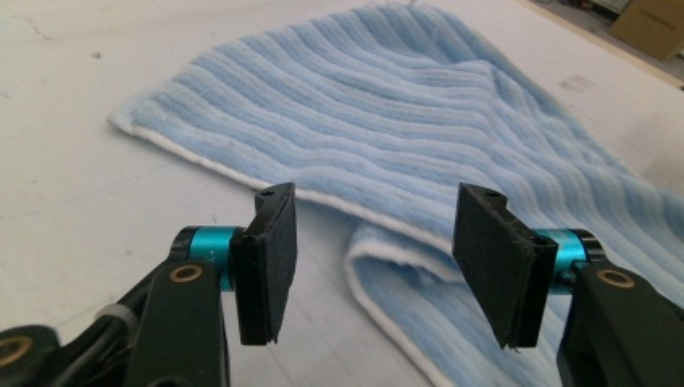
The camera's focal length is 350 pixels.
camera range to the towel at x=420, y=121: 25.3 centimeters.
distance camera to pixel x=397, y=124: 25.0 centimeters.
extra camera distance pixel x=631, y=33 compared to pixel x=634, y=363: 232.2 centimeters.
